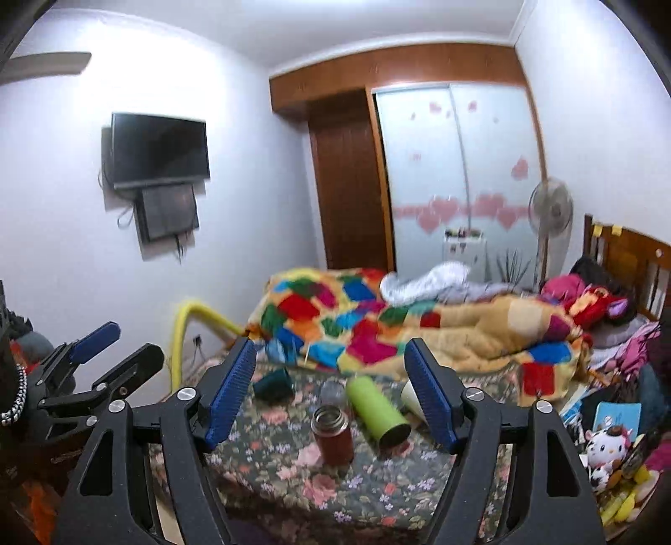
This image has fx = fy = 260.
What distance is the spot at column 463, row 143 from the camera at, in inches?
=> 70.3
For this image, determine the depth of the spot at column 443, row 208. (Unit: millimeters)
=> 2049
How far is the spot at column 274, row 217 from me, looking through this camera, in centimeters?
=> 241.1
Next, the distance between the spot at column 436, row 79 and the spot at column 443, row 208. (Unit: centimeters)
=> 121.9
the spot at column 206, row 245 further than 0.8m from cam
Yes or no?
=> Yes.
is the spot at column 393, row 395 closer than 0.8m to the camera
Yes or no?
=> Yes.
